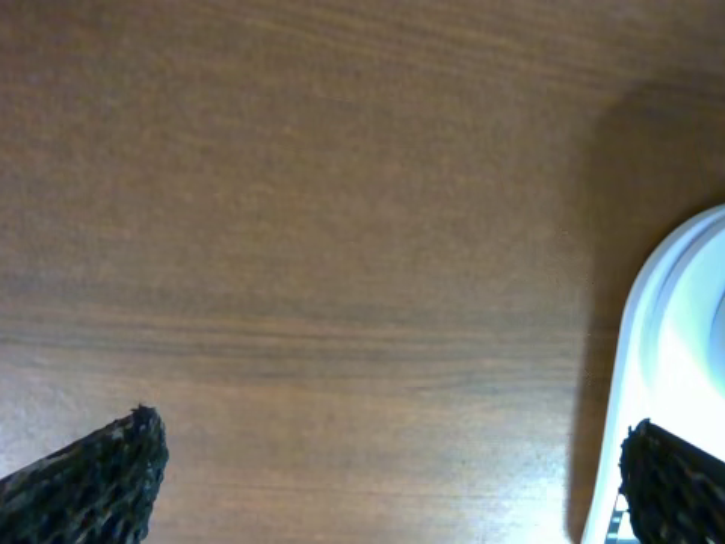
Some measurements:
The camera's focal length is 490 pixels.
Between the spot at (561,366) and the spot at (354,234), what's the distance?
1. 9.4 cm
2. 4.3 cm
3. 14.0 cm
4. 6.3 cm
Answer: 3
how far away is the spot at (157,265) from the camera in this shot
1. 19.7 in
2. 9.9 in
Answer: 2
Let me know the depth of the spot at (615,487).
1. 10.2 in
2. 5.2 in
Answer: 1
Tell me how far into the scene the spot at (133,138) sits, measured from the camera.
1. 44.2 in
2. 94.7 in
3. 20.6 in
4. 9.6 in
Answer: 4
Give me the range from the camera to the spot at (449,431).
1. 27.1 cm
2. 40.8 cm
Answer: 1
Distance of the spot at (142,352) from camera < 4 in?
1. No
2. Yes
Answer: 1
